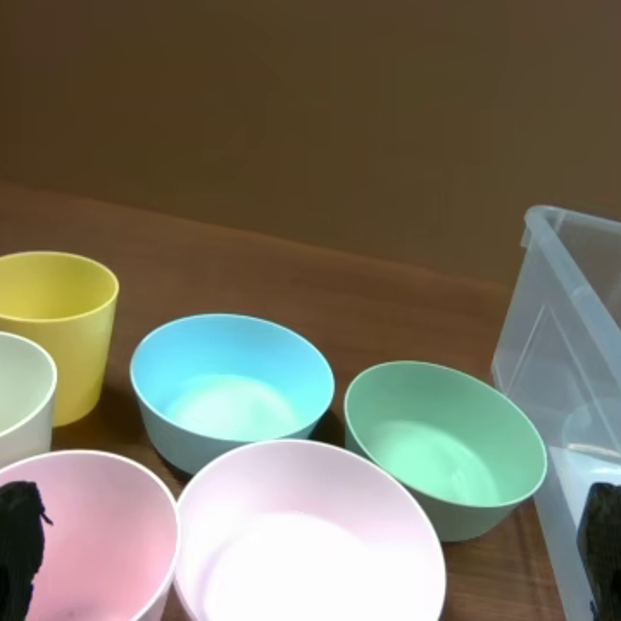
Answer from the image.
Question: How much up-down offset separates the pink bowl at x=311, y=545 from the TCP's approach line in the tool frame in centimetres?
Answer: 15.8 centimetres down

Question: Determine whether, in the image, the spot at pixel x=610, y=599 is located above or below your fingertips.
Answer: Below

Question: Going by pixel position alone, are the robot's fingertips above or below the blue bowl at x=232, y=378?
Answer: Below

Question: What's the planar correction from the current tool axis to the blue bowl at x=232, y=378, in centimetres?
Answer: 5.8 centimetres left, 14.0 centimetres down

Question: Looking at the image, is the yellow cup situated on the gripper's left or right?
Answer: Left

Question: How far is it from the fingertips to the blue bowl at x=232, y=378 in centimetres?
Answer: Approx. 29.8 centimetres

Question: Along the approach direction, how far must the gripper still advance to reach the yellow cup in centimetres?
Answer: Approx. 23.4 centimetres

